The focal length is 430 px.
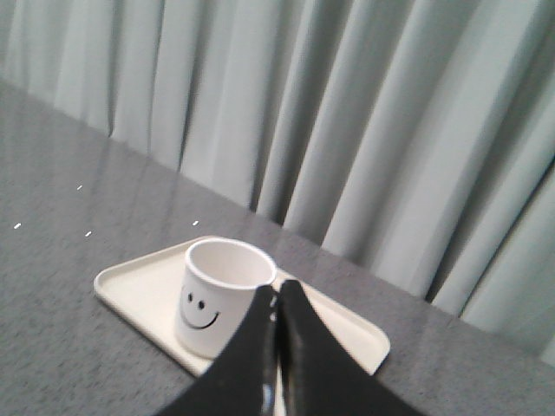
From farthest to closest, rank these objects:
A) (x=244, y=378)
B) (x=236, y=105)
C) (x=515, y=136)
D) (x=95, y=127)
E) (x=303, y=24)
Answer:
1. (x=95, y=127)
2. (x=236, y=105)
3. (x=303, y=24)
4. (x=515, y=136)
5. (x=244, y=378)

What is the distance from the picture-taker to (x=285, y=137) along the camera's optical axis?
742 mm

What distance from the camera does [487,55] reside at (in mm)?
553

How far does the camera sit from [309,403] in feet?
0.206

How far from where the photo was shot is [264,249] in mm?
675

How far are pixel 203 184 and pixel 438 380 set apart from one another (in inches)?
21.95

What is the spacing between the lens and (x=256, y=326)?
88mm

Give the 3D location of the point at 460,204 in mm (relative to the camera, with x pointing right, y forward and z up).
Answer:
(261, 606, -10)

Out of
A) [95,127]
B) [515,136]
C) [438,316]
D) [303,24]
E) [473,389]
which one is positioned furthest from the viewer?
[95,127]

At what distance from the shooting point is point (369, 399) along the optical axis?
0.208 ft

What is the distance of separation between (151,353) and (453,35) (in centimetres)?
55.2

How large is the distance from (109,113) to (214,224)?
46.4cm

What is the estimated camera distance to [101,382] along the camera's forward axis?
1.202 feet

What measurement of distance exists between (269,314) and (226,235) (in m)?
0.599

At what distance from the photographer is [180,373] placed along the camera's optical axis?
0.397 meters

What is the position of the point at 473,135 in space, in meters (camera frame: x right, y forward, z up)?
(0.264, 0.571, 0.083)

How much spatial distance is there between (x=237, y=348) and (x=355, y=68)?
0.637 meters

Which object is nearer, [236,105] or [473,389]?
[473,389]

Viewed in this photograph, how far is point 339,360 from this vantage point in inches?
2.97

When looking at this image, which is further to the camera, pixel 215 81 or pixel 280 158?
pixel 215 81

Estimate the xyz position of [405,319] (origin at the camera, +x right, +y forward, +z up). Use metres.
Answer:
(0.177, 0.583, -0.165)

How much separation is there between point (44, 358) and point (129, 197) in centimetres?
38.0

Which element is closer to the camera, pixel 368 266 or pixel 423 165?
pixel 423 165
